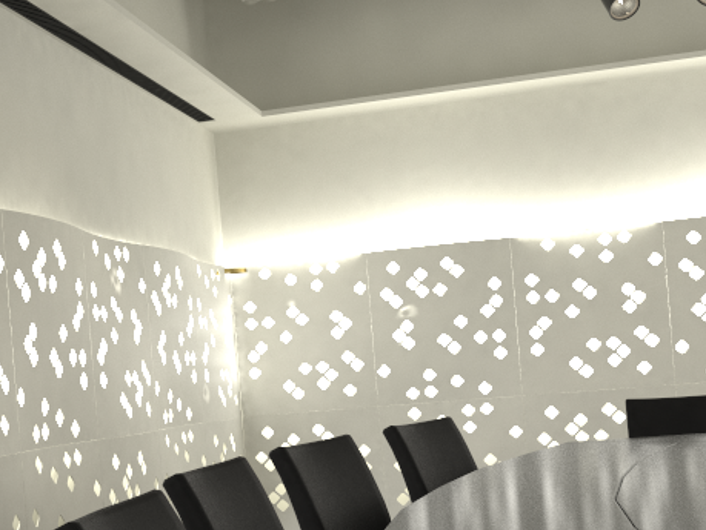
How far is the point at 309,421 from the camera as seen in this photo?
580 cm

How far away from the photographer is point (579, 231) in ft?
18.7

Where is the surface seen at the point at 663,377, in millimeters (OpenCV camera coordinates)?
(1231, 454, 5590)

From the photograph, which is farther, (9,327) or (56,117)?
(56,117)

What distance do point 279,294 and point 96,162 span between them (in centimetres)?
153

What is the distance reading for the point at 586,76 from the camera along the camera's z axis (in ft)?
18.7

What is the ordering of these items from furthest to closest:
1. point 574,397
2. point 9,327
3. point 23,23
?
point 574,397 > point 23,23 > point 9,327

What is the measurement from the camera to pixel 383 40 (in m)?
6.03

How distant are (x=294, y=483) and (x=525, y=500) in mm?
595

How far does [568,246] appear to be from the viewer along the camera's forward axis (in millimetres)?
5711

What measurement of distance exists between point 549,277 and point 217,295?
1366 mm

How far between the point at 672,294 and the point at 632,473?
3.04m

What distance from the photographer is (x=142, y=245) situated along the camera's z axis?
4.75 metres

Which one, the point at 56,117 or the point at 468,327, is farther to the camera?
the point at 468,327

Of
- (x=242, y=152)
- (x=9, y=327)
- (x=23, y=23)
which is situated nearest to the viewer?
(x=9, y=327)

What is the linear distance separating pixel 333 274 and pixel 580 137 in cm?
116

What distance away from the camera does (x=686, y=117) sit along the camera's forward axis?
19.0 ft

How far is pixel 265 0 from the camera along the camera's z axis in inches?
230

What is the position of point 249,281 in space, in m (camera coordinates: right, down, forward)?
(-0.45, 0.07, 5.92)

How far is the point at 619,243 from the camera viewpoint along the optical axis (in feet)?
18.6

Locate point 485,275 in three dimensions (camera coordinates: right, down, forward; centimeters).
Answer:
(54, 5, 573)

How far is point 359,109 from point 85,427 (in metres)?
2.35

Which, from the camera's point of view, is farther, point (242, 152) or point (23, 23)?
point (242, 152)
